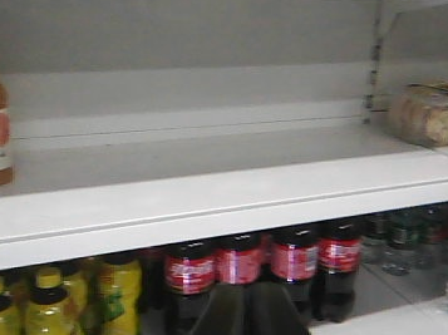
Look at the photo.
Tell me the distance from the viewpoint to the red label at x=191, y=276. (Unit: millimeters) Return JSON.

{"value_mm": 955}

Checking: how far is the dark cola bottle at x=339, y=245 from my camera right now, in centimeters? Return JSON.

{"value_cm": 103.5}

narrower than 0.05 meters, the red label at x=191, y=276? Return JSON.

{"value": false}

